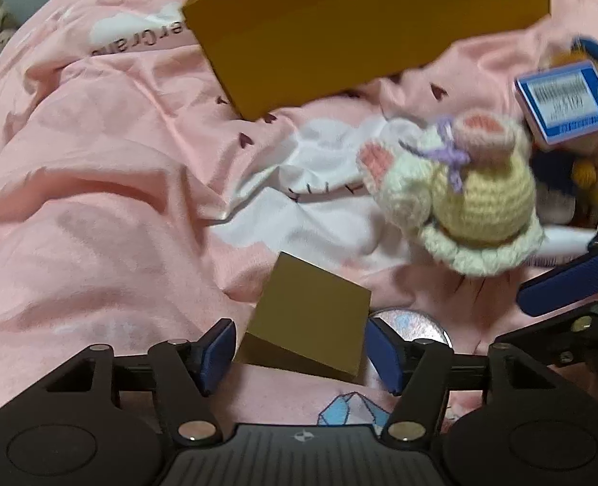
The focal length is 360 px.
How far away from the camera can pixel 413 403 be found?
7.0cm

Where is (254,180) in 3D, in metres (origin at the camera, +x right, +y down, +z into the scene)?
(-0.030, -0.041, 0.231)

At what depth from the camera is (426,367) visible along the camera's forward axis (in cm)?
8.5

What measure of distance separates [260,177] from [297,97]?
3.14 inches

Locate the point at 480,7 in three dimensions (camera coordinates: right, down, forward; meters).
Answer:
(0.136, -0.178, 0.199)

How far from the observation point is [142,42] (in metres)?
0.331

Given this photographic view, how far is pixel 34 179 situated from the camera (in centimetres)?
17.5

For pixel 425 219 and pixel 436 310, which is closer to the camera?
pixel 425 219

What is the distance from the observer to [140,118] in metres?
0.271

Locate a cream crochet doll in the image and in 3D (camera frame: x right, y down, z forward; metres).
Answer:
(459, 199), at (0.069, -0.019, 0.142)

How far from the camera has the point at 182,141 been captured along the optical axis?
26.7 centimetres

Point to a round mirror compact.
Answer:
(412, 323)

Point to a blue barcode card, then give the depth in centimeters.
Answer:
(564, 106), 13.5 centimeters

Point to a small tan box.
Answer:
[309, 323]

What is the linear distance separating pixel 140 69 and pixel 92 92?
0.058m

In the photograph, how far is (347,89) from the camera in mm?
264

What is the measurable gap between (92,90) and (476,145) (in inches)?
12.24

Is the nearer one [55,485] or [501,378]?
[55,485]

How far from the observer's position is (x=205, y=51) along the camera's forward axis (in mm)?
222

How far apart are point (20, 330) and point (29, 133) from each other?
185 millimetres

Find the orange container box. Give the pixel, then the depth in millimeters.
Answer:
(349, 7), 205 millimeters

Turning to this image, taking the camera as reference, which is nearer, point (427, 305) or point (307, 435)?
point (307, 435)
